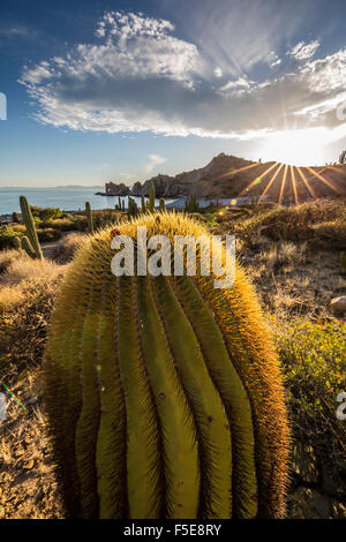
Measured across, the cactus crown comes to 14.5 inches.
